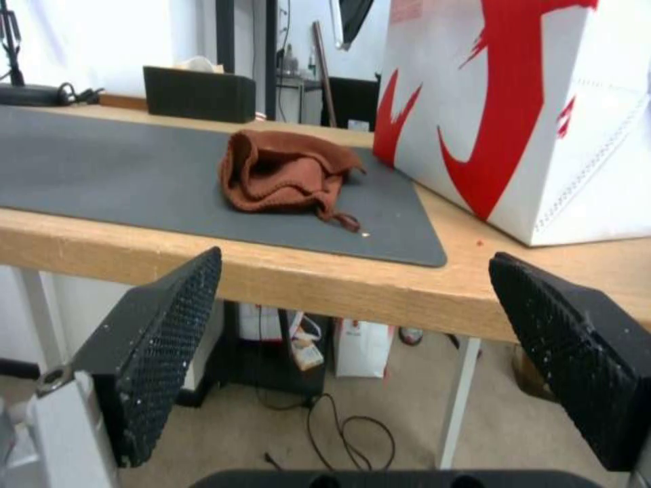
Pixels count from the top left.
In the comparison between pixel (486, 312) and pixel (67, 315), the closer to the camera is pixel (486, 312).
From the viewpoint of this photo, pixel (10, 222) is 24.8 centimetres away.
In camera coordinates, pixel (616, 447) has a depth of 7.8 centimetres.
Between pixel (273, 217) and pixel (230, 416), the greater distance from the camera belongs to pixel (230, 416).
Pixel (448, 354) lies at roughly 153.9 centimetres from the camera.
